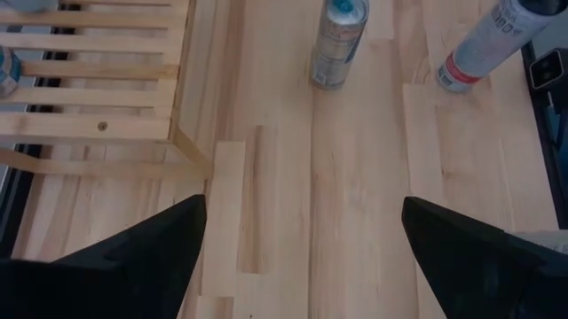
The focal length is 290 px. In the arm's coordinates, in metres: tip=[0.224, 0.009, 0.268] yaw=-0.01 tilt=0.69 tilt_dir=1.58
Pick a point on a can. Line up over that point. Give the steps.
Can: pixel (517, 18)
Going straight down, the gripper lands at: (298, 249)
Error right in the picture ≈ 0.231 m
Error up in the picture ≈ 0.225 m
Picture right, in the arm's axes = (cos(yaw), sin(yaw)) = (cos(-0.01), sin(-0.01)) = (1.000, -0.010)
Picture up, in the arm's axes = (-sin(yaw), cos(yaw)) = (0.010, 1.000)
Move = error right * picture right + error up * picture up = 0.231 * (1.000, -0.010) + 0.225 * (0.010, 1.000) = (0.233, 0.223) m
Target = tip + move = (0.224, 0.009) + (0.233, 0.223) = (0.457, 0.232) m
Distance to move = sqrt(0.233^2 + 0.223^2) = 0.323 m
Lined up before the move (within 0.02 m)? 0.323 >= 0.02, so no
